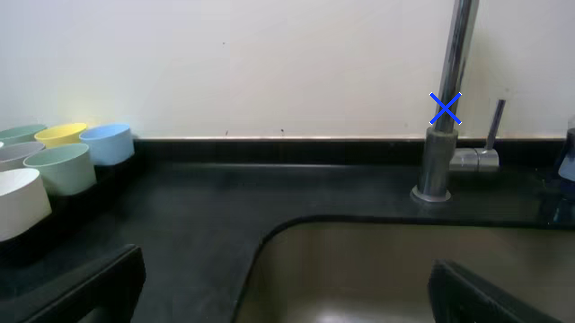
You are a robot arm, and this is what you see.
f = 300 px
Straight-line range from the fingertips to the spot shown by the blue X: 33 centimetres.
